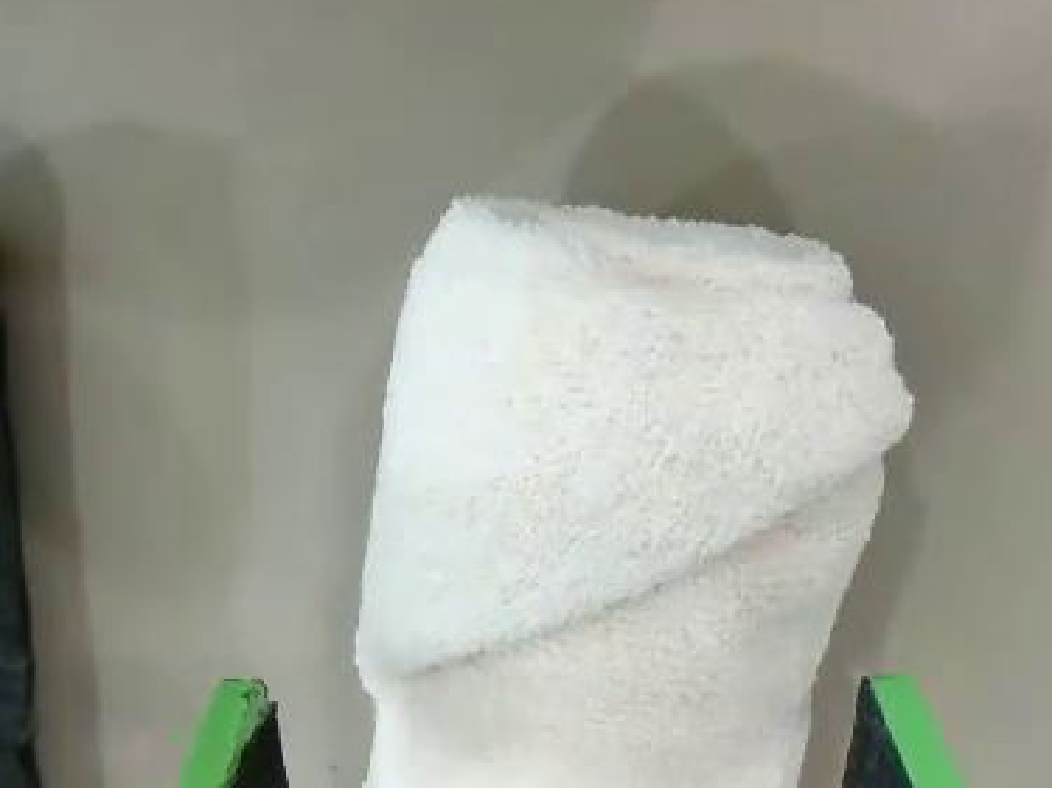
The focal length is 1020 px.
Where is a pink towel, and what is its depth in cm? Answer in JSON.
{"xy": [626, 545], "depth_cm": 12.4}
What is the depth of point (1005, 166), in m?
0.160
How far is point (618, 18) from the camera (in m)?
0.172
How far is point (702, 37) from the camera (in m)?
0.169
